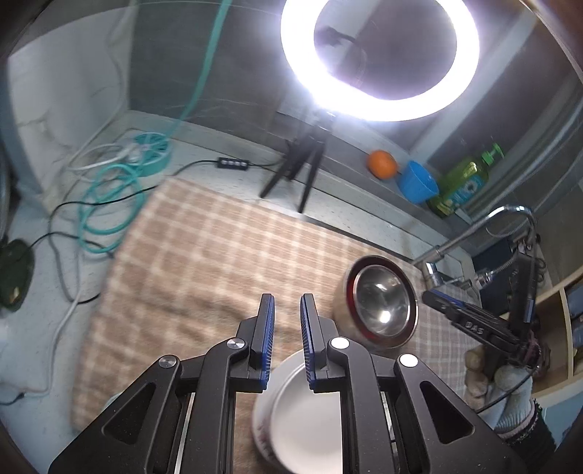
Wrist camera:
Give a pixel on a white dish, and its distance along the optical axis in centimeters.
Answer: <302, 419>, 22.3 cm
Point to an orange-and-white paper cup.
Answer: not in this picture
